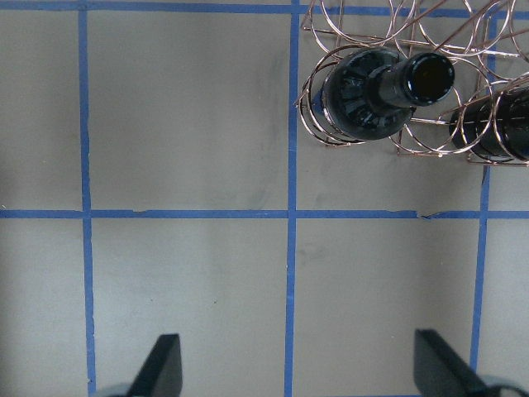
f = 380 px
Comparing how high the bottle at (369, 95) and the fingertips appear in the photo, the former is higher.
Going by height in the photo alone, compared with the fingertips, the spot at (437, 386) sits lower.
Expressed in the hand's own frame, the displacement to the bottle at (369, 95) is 0.06m right, 0.12m up and 0.12m forward.
